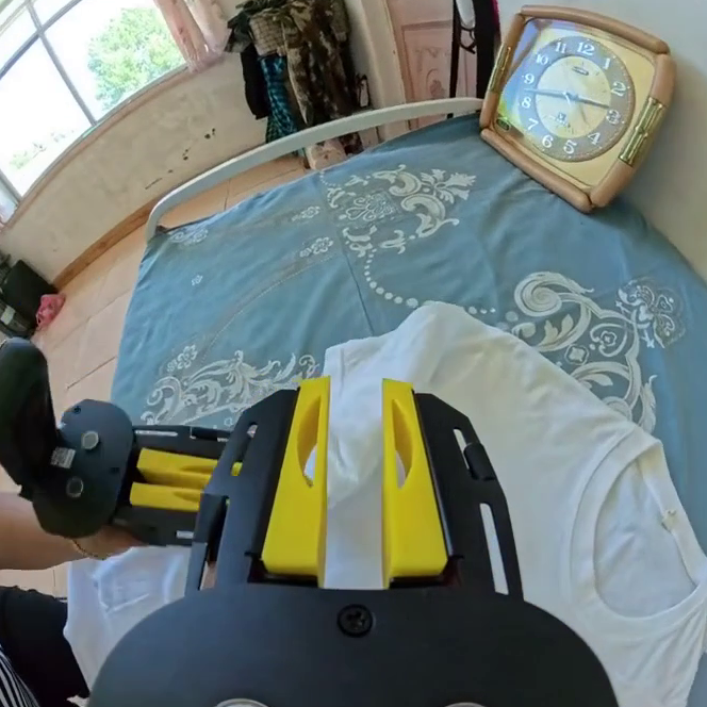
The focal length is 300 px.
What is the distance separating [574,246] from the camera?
365 millimetres

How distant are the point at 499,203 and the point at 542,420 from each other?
1.218 feet

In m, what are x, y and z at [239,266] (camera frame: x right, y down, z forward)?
(-0.196, -0.153, 0.492)

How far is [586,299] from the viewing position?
31.6 centimetres

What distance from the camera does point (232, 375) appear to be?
0.370 m

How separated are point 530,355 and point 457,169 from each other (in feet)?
1.419

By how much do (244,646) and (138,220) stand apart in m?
3.562

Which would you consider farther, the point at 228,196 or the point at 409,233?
the point at 228,196

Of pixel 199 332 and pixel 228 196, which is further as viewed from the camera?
pixel 228 196

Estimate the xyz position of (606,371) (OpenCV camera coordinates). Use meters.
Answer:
(0.280, 0.010, 0.264)

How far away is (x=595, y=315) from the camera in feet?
0.989

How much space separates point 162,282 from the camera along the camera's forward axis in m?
0.535

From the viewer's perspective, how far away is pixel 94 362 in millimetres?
1565

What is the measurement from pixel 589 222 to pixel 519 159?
0.683 ft

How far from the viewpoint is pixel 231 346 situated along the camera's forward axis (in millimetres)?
397

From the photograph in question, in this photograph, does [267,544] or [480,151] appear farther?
[480,151]

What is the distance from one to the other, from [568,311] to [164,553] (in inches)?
21.97

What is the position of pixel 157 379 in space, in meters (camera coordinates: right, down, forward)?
(-0.299, 0.032, 0.400)

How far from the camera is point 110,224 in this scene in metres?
2.368

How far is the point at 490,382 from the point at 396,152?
0.582 m

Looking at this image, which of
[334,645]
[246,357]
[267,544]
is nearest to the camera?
[334,645]

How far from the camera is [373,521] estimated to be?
0.240 meters

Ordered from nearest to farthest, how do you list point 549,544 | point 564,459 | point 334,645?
point 334,645, point 549,544, point 564,459
